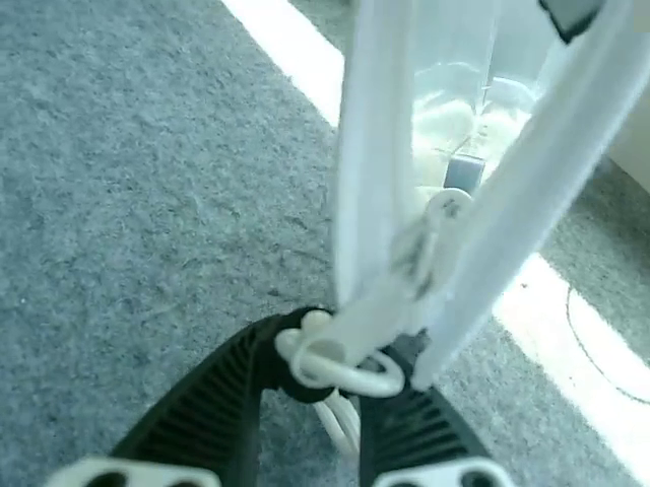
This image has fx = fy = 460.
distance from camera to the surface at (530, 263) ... 301 mm
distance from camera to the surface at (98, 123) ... 246 mm
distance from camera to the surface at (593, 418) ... 248 mm
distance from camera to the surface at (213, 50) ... 312 mm
